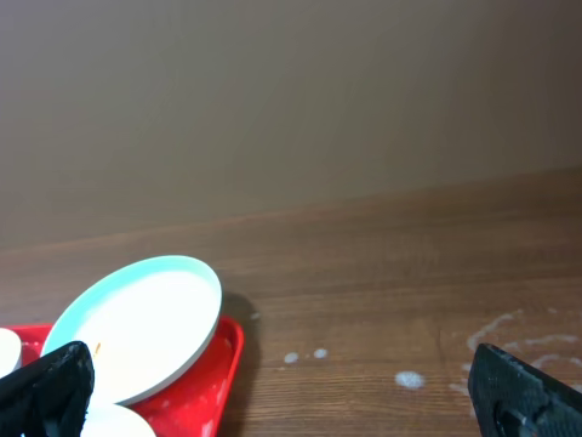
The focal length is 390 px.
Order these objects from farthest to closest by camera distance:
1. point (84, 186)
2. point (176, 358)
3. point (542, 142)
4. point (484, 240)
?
point (84, 186) → point (542, 142) → point (484, 240) → point (176, 358)

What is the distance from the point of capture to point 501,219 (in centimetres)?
48.6

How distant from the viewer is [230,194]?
623mm

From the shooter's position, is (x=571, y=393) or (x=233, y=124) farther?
(x=233, y=124)

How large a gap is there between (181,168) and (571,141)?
559 millimetres

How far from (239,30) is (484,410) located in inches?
20.46

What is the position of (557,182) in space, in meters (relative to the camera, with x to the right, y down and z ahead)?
(0.361, -0.049, 0.539)

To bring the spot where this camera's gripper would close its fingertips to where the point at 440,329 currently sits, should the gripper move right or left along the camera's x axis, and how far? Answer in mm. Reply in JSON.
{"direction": "right", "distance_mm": 133}

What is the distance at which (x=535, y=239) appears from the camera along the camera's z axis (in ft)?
1.428

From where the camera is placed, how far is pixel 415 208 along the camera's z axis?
55.4cm

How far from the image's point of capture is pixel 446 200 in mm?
555

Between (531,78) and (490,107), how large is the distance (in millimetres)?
57

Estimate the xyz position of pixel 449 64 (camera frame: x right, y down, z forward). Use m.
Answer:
(0.204, -0.198, 0.510)

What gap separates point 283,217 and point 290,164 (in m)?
0.083

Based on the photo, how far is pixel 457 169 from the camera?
0.575m

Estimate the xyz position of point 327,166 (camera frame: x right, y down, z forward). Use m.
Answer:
(0.055, -0.077, 0.588)

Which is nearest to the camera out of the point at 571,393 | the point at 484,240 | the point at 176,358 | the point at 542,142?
the point at 571,393

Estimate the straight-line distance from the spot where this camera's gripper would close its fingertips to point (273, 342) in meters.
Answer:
0.288

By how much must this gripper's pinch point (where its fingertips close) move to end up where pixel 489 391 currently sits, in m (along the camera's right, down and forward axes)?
(0.047, 0.004, -0.007)

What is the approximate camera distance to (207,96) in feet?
1.811

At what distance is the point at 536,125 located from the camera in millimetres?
537

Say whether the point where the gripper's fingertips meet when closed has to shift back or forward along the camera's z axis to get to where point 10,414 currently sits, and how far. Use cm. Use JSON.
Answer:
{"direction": "back", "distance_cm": 2.9}

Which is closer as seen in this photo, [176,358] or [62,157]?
[176,358]

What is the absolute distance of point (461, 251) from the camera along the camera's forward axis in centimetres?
44.3

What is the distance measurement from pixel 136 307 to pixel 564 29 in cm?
60.3

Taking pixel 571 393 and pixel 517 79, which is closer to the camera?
pixel 571 393

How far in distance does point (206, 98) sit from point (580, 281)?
485mm
